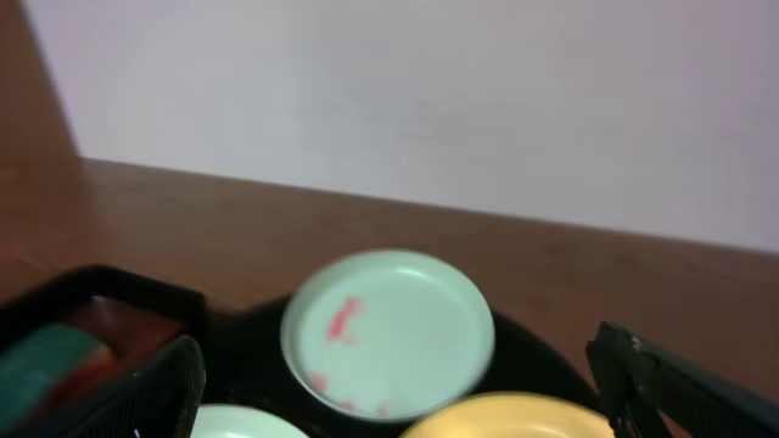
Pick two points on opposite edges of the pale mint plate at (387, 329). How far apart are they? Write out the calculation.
Actual size ≈ 18.8 cm
Edges: (281, 335), (493, 335)
Size in pixels = 493 - 281 = 212 px
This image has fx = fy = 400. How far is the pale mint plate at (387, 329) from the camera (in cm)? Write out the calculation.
Depth = focal length * actual size / size in pixels = 400 * 18.8 / 212 = 35.5 cm
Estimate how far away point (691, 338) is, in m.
0.39
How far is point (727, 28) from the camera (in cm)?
45.5
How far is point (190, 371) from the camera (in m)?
0.09
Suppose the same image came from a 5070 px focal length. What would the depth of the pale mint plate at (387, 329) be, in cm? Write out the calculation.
Depth = focal length * actual size / size in pixels = 5070 * 18.8 / 212 = 449.6 cm
